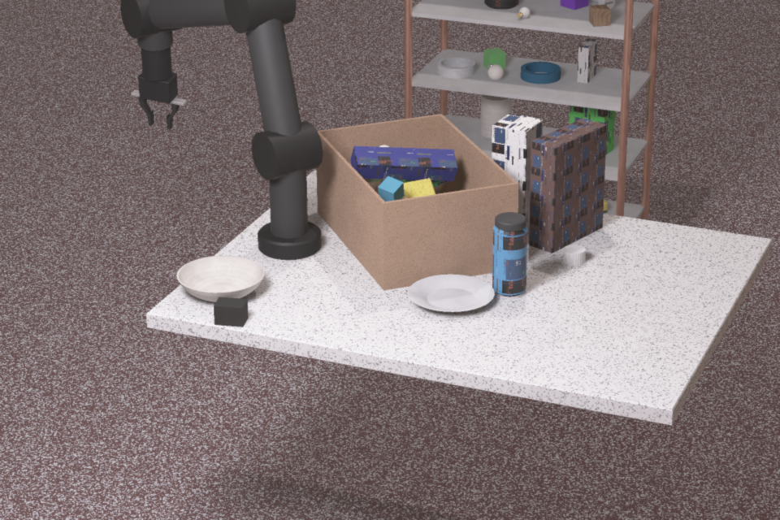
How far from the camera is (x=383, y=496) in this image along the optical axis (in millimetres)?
4286

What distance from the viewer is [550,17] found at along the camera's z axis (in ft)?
16.050

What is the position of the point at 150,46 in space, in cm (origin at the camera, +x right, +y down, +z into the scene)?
(-47.3, -42.1, 402.3)

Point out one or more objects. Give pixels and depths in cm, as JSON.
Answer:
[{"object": "bowl", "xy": [220, 277], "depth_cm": 369.4}, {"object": "box", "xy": [405, 163], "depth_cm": 381.4}]

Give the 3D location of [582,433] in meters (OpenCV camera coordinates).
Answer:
(0.429, 0.385, 4.522)

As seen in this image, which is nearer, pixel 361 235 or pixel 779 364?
pixel 361 235

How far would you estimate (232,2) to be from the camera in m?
3.680

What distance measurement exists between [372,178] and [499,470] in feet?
2.836

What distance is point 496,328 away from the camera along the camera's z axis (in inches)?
138.47

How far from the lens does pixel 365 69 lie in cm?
674.1

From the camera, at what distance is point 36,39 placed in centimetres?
704.4

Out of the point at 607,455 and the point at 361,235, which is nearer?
the point at 361,235

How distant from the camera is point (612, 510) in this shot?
166.45 inches

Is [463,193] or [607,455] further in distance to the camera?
[607,455]

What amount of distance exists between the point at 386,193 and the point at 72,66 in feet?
10.761

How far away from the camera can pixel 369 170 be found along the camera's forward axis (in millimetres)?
3805

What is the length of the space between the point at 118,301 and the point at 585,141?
69.05 inches

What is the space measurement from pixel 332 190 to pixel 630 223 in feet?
1.903
